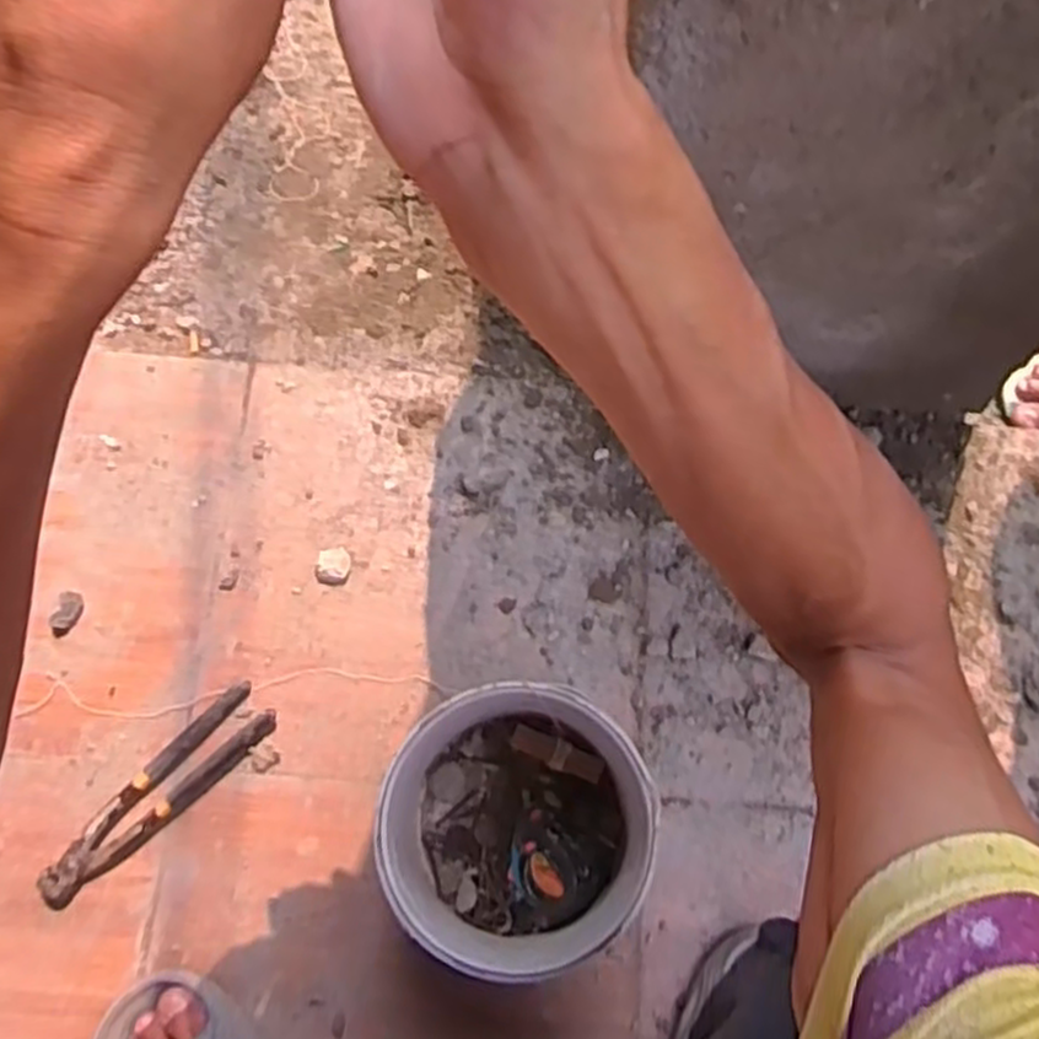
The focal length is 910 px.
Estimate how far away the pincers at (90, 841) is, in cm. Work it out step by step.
Endpoints: (48, 907), (268, 710)
Actual span ≈ 24.7 cm
Span in the image = √((268 - 48)² + (907 - 710)²) = 295 px
Distance from the camera = focal length × actual span / span in the image = 910 × 24.7 / 295 = 76.2 cm
